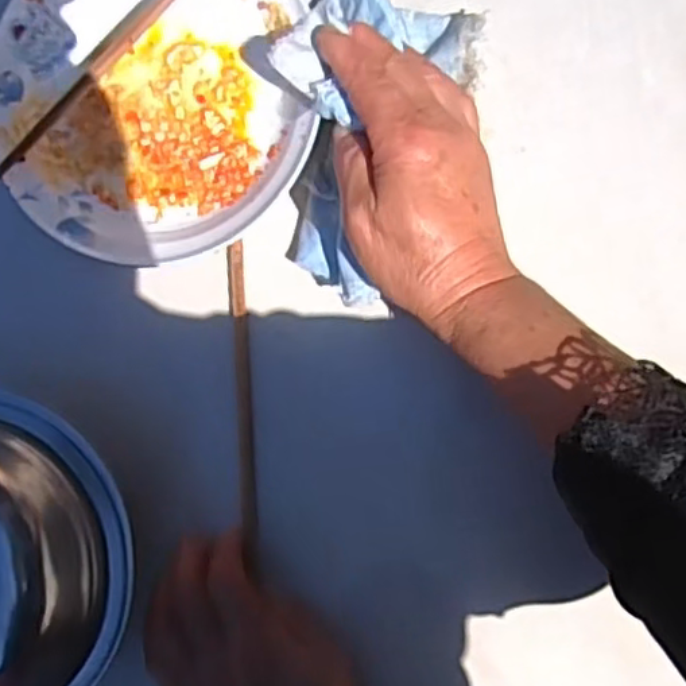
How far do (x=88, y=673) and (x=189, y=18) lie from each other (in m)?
0.334

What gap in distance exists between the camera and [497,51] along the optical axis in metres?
0.428

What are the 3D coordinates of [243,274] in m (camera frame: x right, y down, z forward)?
(-0.053, -0.036, 0.447)

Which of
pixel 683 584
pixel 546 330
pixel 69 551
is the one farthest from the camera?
pixel 69 551

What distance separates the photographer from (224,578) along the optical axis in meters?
0.413

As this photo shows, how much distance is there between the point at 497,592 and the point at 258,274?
20.5cm

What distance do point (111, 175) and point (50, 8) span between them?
0.300ft

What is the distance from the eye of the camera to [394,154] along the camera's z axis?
0.368 metres

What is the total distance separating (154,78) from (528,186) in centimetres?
20.6

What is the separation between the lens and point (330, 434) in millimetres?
443

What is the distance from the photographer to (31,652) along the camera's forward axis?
378 millimetres

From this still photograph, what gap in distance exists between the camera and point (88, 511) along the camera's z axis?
394 mm

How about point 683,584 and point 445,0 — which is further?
point 445,0

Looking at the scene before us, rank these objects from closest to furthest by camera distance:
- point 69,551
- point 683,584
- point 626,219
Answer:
point 683,584 < point 69,551 < point 626,219

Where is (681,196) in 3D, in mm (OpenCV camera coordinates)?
(167, -73, 424)

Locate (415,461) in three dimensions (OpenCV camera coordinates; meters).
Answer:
(0.037, 0.061, 0.437)

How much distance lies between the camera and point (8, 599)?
358 millimetres

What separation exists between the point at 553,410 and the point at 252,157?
0.677 feet

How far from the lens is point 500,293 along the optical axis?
365 mm

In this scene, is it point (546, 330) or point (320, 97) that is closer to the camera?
point (546, 330)

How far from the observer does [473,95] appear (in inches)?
16.92

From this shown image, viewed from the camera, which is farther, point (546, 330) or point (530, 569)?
point (530, 569)
